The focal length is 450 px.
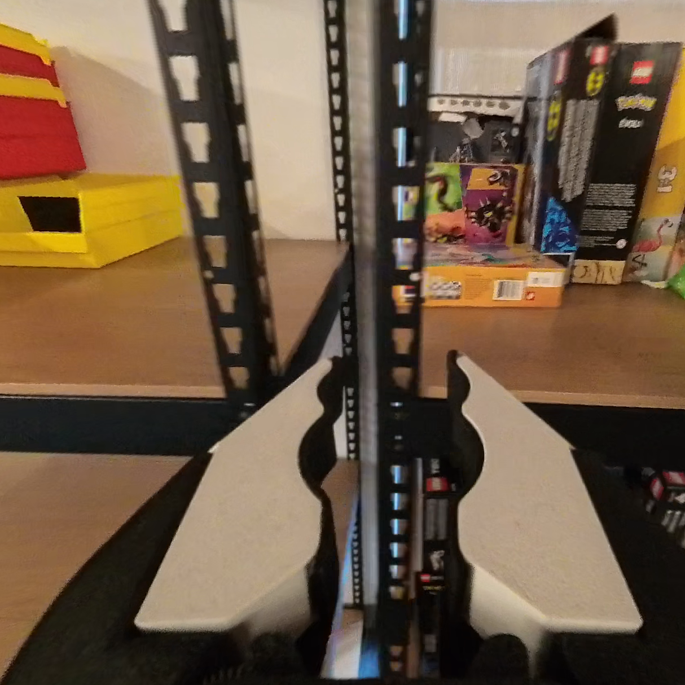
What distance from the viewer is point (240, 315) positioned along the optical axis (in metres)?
0.326

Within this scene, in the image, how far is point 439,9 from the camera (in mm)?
766

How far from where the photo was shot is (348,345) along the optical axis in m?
0.976

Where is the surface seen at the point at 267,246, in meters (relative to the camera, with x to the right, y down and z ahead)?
(-0.122, -0.160, 0.866)

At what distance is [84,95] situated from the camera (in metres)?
0.908

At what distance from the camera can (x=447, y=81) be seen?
79.7 centimetres

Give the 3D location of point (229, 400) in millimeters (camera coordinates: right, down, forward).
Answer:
(-81, 48, 353)

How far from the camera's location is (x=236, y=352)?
1.105 feet

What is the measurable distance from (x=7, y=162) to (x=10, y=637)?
722 millimetres

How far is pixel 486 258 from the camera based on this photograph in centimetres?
52.8

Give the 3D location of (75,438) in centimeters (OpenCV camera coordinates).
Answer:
(-20.7, 8.1, 38.4)

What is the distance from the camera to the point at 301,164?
2.903 feet

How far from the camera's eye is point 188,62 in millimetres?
554
